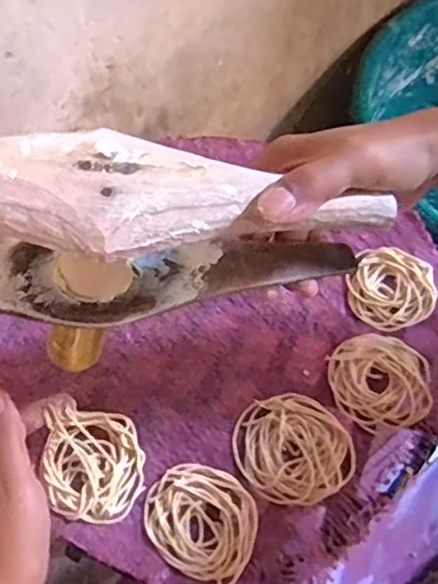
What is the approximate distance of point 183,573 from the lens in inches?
15.46

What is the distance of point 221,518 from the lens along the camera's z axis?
0.41 metres

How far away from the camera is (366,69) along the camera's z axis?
764 millimetres

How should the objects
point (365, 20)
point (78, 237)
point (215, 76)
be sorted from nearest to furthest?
point (78, 237), point (215, 76), point (365, 20)

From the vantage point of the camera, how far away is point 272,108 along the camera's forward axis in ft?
2.36

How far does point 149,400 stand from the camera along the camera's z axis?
17.91 inches

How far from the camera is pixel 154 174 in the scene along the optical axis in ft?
0.94

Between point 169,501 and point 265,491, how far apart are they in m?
0.06

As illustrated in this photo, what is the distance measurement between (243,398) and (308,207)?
19.8 cm

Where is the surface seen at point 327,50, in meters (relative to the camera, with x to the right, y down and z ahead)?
(0.122, -0.271, 0.722)

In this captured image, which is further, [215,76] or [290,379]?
[215,76]

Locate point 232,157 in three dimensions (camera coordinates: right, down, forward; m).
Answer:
(0.011, -0.118, 0.562)

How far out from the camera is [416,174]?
0.33 metres

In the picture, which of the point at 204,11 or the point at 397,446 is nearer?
the point at 397,446

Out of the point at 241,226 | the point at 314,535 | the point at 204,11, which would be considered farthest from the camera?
the point at 204,11

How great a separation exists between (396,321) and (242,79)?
309 millimetres

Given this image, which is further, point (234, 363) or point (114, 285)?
point (234, 363)

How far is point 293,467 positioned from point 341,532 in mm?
50

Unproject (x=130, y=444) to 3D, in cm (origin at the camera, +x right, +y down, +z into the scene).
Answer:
(-6.0, 10.3, 43.7)

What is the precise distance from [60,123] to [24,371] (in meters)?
0.19

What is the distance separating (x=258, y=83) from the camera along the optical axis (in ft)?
2.22

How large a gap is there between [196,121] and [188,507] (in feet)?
1.22

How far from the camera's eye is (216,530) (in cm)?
40.9
